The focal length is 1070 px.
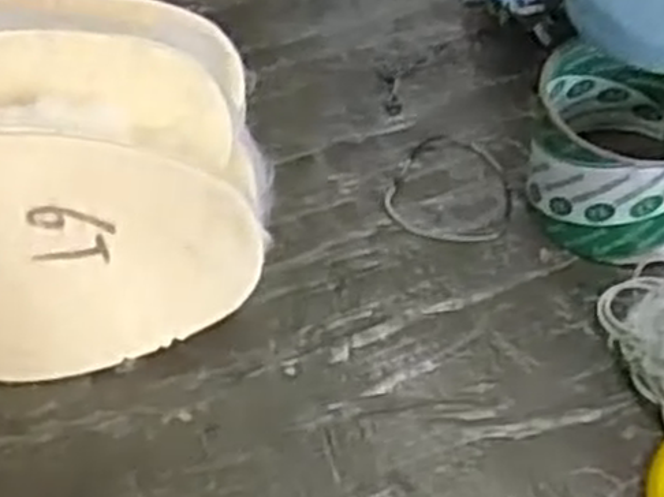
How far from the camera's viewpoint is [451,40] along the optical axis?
52.5cm

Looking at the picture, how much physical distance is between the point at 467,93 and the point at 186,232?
0.174m

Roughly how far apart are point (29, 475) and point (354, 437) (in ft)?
0.391

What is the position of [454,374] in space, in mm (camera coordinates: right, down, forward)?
(47, 49, 411)

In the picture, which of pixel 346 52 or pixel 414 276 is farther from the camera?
pixel 346 52

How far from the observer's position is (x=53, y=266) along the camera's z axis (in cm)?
39.6

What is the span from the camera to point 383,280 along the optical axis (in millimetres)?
439

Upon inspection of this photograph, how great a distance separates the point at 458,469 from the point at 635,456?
6.5 centimetres

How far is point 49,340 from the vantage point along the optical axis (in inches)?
16.01

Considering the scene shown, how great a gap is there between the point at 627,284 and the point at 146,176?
19.3cm

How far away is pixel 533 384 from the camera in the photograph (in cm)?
40.6

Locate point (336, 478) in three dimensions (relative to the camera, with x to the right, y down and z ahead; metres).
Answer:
(0.002, 0.083, 0.385)

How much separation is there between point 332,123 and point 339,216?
2.11 inches

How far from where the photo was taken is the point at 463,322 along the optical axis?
0.425 metres

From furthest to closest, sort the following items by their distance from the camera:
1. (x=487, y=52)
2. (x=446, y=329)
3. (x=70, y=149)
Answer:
1. (x=487, y=52)
2. (x=446, y=329)
3. (x=70, y=149)

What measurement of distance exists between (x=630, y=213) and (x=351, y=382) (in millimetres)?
127

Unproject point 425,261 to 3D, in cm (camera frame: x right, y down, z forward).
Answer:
(3.9, 0.5, 44.4)

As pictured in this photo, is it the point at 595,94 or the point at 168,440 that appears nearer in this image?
the point at 168,440

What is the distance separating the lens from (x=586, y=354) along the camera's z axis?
1.351ft

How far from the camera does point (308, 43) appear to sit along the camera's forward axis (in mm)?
530

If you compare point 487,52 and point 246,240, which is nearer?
point 246,240

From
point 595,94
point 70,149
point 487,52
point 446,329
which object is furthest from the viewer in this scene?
point 487,52

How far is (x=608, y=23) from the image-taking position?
400mm
